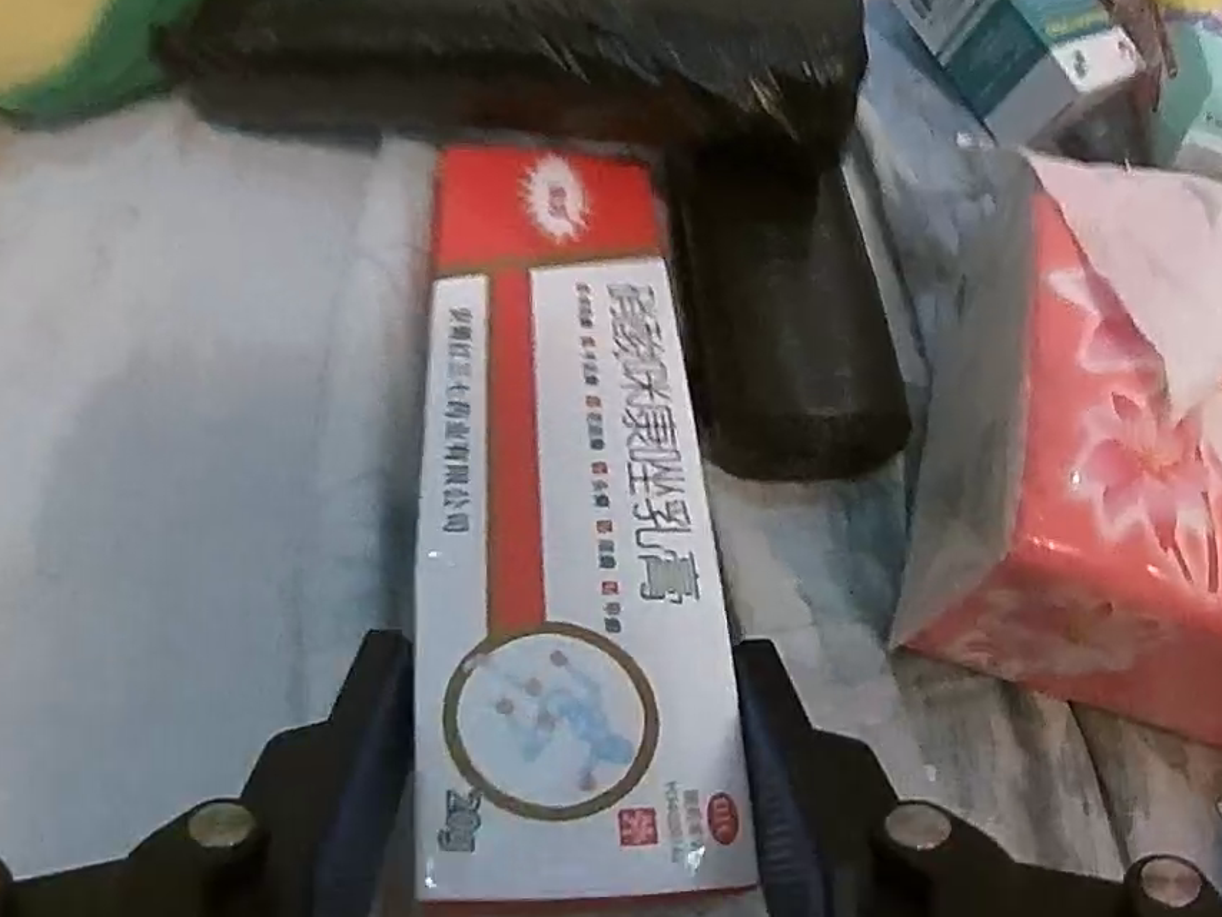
Question: To centre the pink tissue pack by trimming the frame, which side should I trim, left or right?
Answer: Left.

Question: To put the pink tissue pack dead centre, is aiming the camera a bit more to the left the correct fix?
Answer: No.

